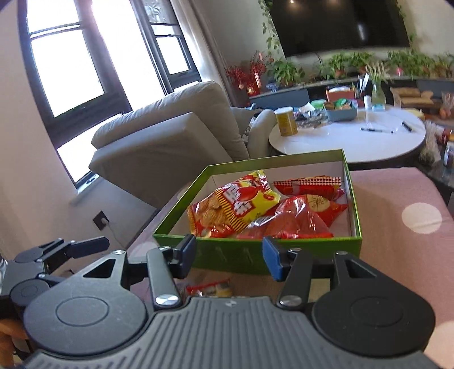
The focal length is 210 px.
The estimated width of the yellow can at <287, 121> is 8.0cm.
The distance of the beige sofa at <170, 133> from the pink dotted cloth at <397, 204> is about 51.7cm.
